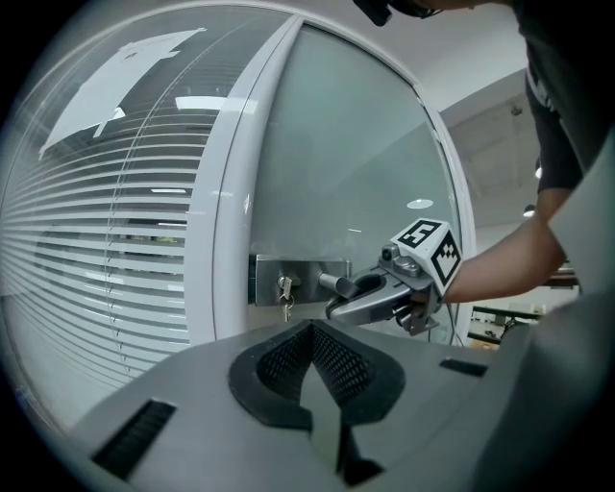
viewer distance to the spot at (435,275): 0.13 m
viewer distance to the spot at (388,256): 0.19 m
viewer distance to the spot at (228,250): 0.15 m
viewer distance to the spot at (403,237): 0.19 m
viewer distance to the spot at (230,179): 0.15 m
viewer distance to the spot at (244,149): 0.16 m
